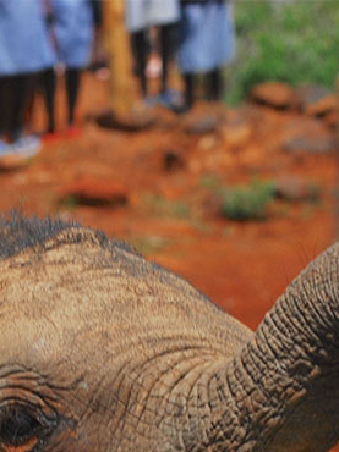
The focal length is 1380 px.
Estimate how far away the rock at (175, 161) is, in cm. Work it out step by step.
Opposite edges: (162, 161), (185, 161)
True span ≈ 19.3 cm
Span in pixels = 185 − 162 = 23 px
Depth = focal length × true span ÷ span in pixels = 1380 × 19.3 ÷ 23 = 1158.0 cm
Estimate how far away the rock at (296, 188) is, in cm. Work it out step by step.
Opposite edges: (274, 189), (320, 191)
True span ≈ 35.4 cm
Span in pixels = √((320 − 274)² + (191 − 189)²) = 46 px
Depth = focal length × true span ÷ span in pixels = 1380 × 35.4 ÷ 46 = 1062.0 cm
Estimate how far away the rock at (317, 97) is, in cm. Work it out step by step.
Opposite edges: (296, 94), (334, 94)
True span ≈ 35.8 cm
Span in pixels = 334 − 296 = 38 px
Depth = focal length × true span ÷ span in pixels = 1380 × 35.8 ÷ 38 = 1300.1 cm
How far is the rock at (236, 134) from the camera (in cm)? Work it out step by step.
Opposite edges: (220, 134), (251, 134)
True span ≈ 26.7 cm
Span in pixels = 251 − 220 = 31 px
Depth = focal length × true span ÷ span in pixels = 1380 × 26.7 ÷ 31 = 1188.6 cm
